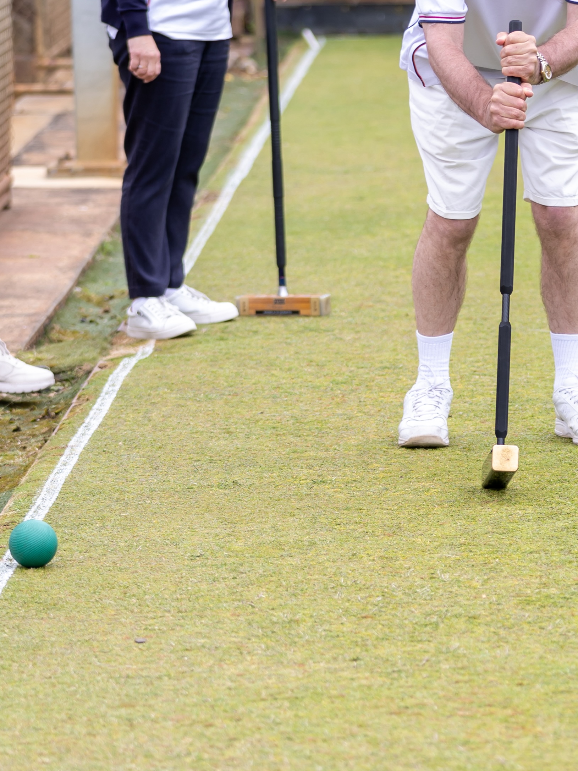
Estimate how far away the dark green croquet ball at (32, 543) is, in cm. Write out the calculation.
Edges: (8, 543), (57, 543)
Real size ~ 10.3 cm
Size in pixels = 57 - 8 = 49 px
Focal length ~ 3240 px
Distance = focal length * real size / size in pixels = 3240 * 10.3 / 49 = 681.1 cm
